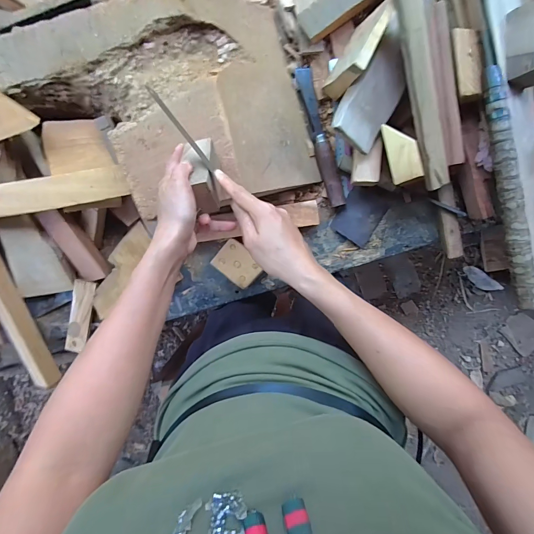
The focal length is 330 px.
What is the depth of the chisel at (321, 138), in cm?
61.3
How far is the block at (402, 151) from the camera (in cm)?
53.7
